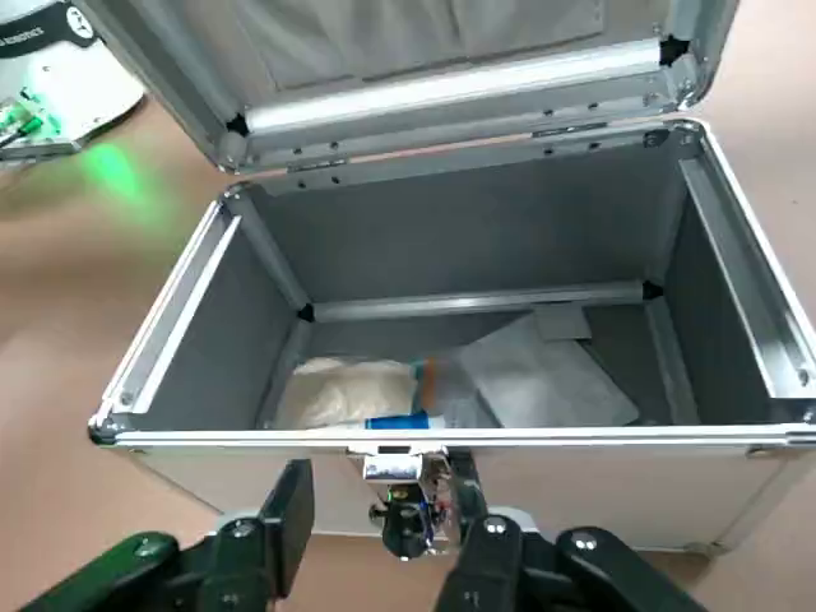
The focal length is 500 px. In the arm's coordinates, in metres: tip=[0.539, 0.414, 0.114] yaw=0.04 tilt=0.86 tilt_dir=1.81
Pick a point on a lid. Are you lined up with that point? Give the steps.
Lid: pixel (276, 83)
Spot straight below the gripper: (382, 481)
Gap right in the picture ≈ -0.055 m
Gap up in the picture ≈ 0.204 m
Picture right, in the arm's axes = (cos(yaw), sin(yaw)) = (cos(0.04), sin(0.04)) = (0.999, 0.040)
Picture up, in the arm's axes = (-sin(yaw), cos(yaw)) = (-0.040, 0.999)
Move = gap right × picture right + gap up × picture up = -0.055 × (0.999, 0.040) + 0.204 × (-0.040, 0.999) = (-0.063, 0.202) m
Target = tip + move = (0.539, 0.414) + (-0.063, 0.202) = (0.476, 0.616) m
Length of the move = √((-0.063)² + 0.202²) = 0.212 m
Lined up (within 0.02 m)? 0.212 ≥ 0.02, so no
